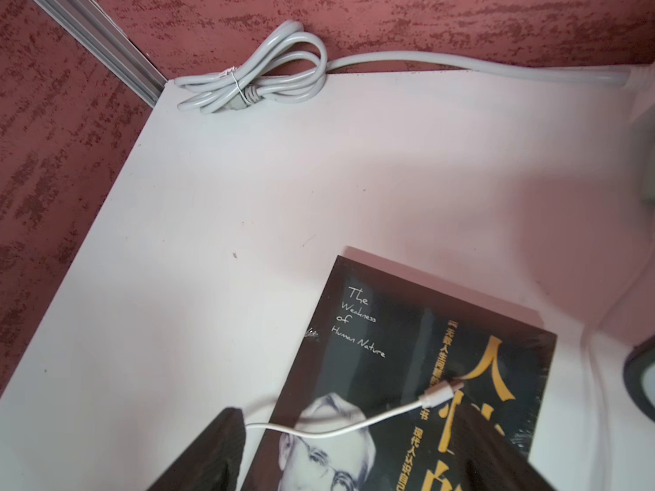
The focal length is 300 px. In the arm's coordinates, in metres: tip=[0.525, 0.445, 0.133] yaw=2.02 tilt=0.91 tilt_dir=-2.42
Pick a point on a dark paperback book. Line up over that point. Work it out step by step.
Dark paperback book: pixel (406, 454)
Where the gripper would land: (396, 409)
Error right in the image ≈ 0.004 m
Error up in the image ≈ -0.022 m
Image right, in the arm's axes = (cos(yaw), sin(yaw)) = (cos(2.02), sin(2.02)) = (-0.434, 0.901)
Image up, in the arm's axes = (-sin(yaw), cos(yaw)) = (-0.901, -0.434)
Move = error right * image right + error up * image up = 0.004 * (-0.434, 0.901) + (-0.022) * (-0.901, -0.434) = (0.018, 0.013) m
New position = tip + move = (0.525, 0.445) + (0.018, 0.013) = (0.543, 0.458) m
Length of the move = sqrt(0.018^2 + 0.013^2) = 0.022 m
Lined up to begin with (within 0.02 m)? 0.022 >= 0.02, so no
